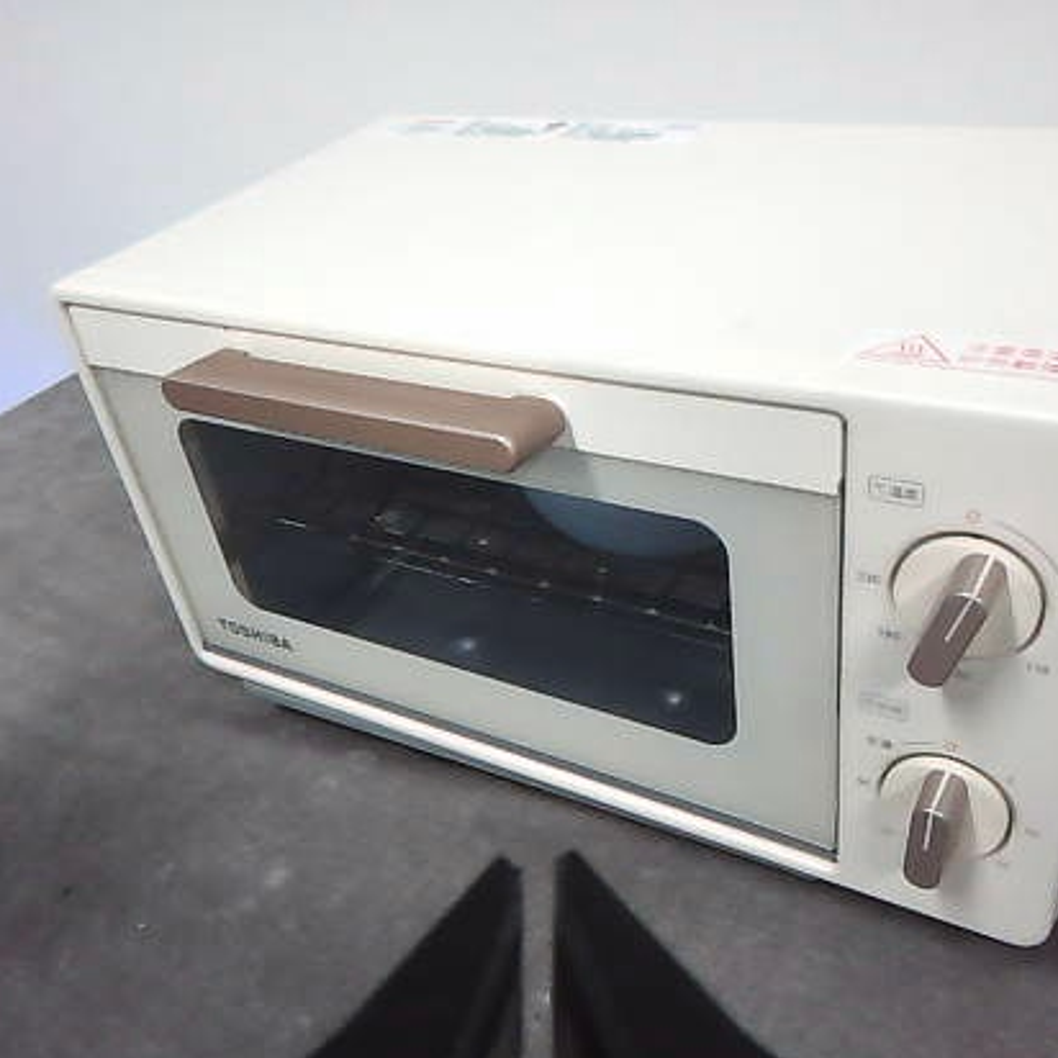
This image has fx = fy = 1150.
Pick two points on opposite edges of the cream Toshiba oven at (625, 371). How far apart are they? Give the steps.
True span ≈ 26.7 cm
Edge pixels: (545, 786), (674, 123)
Span in pixels = √((674 - 545)² + (786 - 123)²) = 675 px
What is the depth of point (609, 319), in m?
0.33
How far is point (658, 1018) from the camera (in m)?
0.09
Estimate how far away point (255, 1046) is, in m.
0.39
